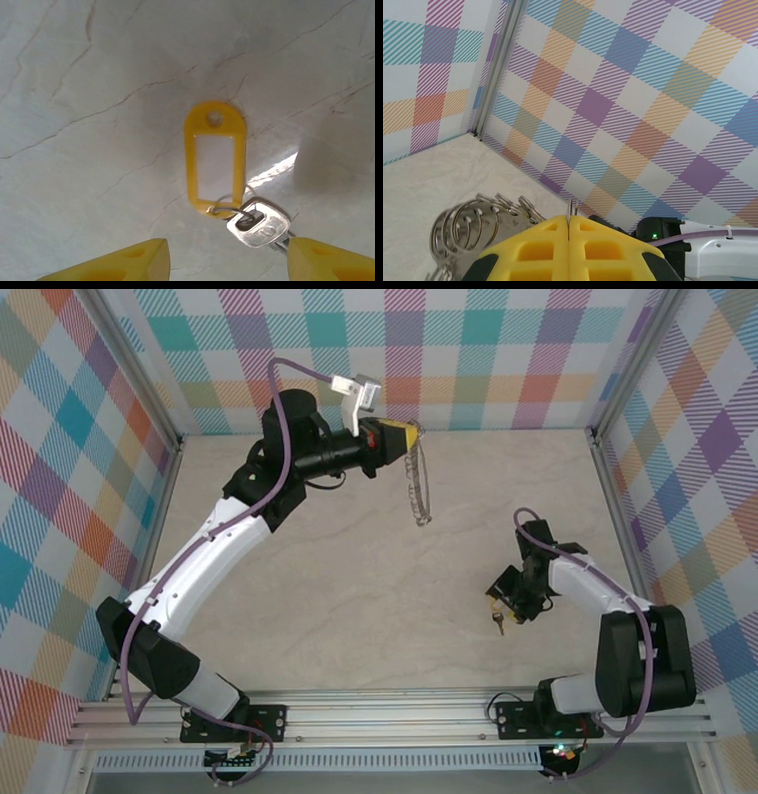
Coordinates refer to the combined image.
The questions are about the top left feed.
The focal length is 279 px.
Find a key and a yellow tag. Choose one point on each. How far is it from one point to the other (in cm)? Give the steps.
Key: at (258, 227), depth ≈ 11.7 cm
Yellow tag: at (215, 158), depth ≈ 10.5 cm
Gap across the image ≈ 3.4 cm
Depth gap = 11.7 - 10.5 = 1.2 cm
Total distance = √(gap across the image² + depth gap²) = √(3.4² + 1.2²) = 3.6 cm
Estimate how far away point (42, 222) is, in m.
0.16
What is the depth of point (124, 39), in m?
0.09
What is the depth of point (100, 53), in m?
0.10
